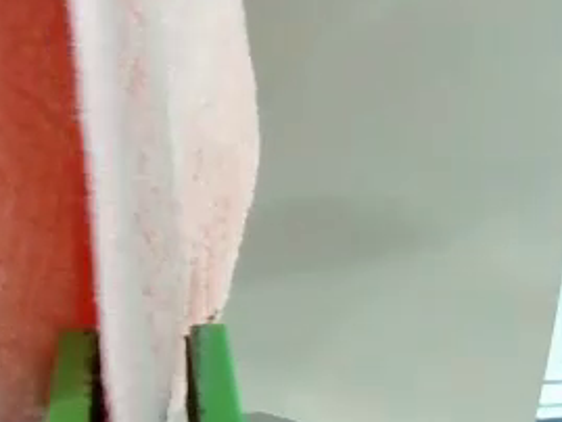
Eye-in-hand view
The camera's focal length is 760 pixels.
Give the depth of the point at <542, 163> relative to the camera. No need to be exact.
roughly 0.52 meters
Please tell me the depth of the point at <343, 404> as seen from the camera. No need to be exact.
roughly 0.59 meters
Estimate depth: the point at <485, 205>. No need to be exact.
roughly 0.53 meters
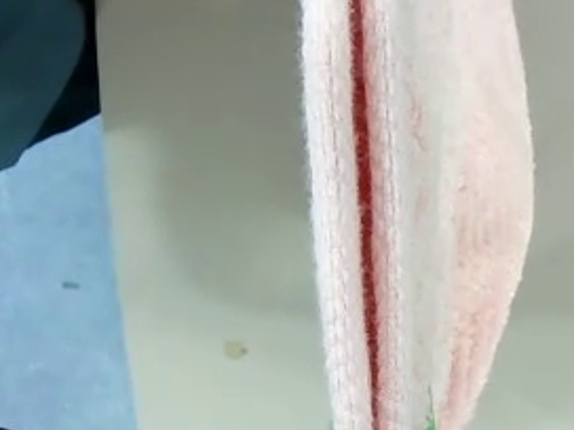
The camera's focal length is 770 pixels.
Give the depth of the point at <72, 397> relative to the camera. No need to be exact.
roughly 1.85 meters
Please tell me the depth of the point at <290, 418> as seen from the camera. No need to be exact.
roughly 0.61 meters
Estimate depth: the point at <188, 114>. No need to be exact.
roughly 0.57 meters
